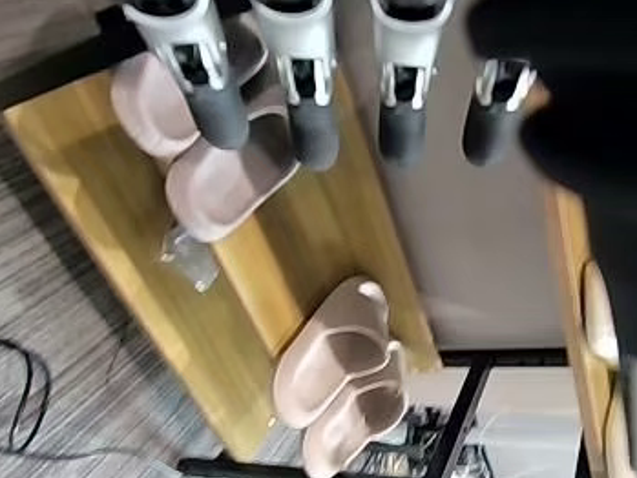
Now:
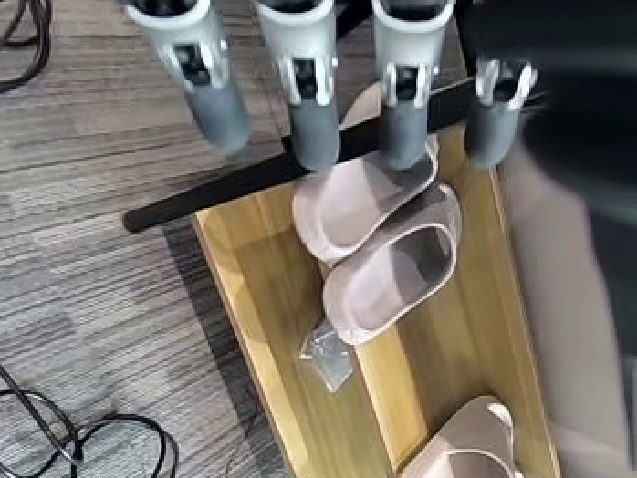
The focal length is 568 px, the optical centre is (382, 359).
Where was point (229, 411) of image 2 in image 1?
[96, 322]
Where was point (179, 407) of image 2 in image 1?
[38, 325]
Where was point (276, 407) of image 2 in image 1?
[146, 312]
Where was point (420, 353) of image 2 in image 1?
[285, 242]
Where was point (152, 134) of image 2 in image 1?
out of view
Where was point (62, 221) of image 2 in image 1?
out of view
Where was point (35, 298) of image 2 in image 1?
out of view
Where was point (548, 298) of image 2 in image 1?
[404, 171]
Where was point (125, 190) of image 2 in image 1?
out of view
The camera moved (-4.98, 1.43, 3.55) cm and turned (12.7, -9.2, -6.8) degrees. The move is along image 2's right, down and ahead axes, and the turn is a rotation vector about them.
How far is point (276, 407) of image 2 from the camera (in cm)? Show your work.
In image 1: (146, 312)
Lens distortion: small
Corrected for the turn = (146, 312) rotated by (-12.7, 9.2, 6.8) degrees = (246, 417)
Disparity in x = 246 - 276 = -30 px
Pixels from centre = 246 - 382 = -136 px
Depth = (focal length × move right - pixels from centre × move ahead) / disparity = (568 × (-4.98) - (-136) × 3.55) / (-30) = (-2828.64 - (-482.8)) / (-30) = -2345.84 / (-30) = 78.2 cm
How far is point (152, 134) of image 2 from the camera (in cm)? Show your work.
In image 1: out of view, so can't triangulate
Depth ≈ 73.7 cm
